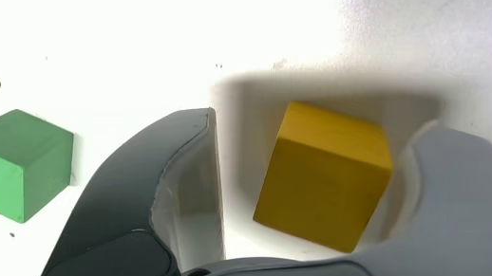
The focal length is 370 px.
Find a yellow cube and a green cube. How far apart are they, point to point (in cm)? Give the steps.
Yellow cube: at (328, 179), depth ≈ 13.1 cm
Green cube: at (15, 165), depth ≈ 17.6 cm
Difference across the image ≈ 13.5 cm
Depth difference = 17.6 − 13.1 = 4.5 cm
Distance = √(difference across the image² + depth difference²) = √(13.5² + 4.5²) = 14.2 cm
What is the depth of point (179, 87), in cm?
17.5
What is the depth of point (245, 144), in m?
0.178
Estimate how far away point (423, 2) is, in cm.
13.0
